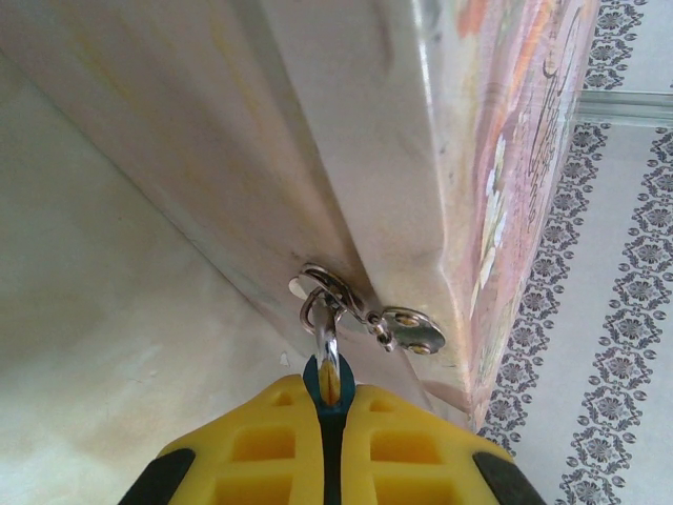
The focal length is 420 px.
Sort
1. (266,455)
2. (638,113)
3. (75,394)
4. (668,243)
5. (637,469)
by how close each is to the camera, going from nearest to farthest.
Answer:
(266,455)
(75,394)
(637,469)
(668,243)
(638,113)

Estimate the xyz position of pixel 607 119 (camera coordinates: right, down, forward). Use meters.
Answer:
(0.474, -0.233, 0.698)

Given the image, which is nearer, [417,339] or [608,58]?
[417,339]

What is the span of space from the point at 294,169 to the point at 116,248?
65mm

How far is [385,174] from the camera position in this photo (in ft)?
0.194

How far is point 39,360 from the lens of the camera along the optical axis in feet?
0.322

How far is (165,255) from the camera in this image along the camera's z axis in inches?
4.80

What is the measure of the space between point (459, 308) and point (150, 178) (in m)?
0.078

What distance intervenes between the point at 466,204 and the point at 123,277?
91mm

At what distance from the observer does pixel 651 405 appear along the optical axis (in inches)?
22.19

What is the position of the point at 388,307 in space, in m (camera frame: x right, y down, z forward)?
(0.013, 0.011, 0.090)

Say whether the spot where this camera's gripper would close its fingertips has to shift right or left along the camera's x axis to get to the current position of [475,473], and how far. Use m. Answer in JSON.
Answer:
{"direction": "right", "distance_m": 0.020}

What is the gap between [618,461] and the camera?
22.01 inches

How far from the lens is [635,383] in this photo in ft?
1.895

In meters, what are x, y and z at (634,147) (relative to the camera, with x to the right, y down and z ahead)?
(0.502, -0.178, 0.673)

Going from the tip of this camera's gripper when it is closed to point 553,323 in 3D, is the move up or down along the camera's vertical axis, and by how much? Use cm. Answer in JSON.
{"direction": "down", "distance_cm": 7.1}

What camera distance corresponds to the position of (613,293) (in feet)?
2.044

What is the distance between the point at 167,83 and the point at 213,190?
0.028 metres

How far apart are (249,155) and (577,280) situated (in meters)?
0.707

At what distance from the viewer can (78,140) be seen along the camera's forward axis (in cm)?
9.4

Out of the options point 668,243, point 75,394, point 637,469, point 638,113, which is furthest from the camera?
point 638,113

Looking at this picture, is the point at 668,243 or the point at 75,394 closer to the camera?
the point at 75,394

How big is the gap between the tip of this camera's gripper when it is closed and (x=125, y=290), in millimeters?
65

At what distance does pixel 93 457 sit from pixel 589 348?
68.0 centimetres

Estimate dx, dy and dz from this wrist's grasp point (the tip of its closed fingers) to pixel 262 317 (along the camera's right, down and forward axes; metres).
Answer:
(-0.028, -0.009, 0.076)

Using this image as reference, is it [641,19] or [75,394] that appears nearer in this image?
[75,394]

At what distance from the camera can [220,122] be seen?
0.069 m
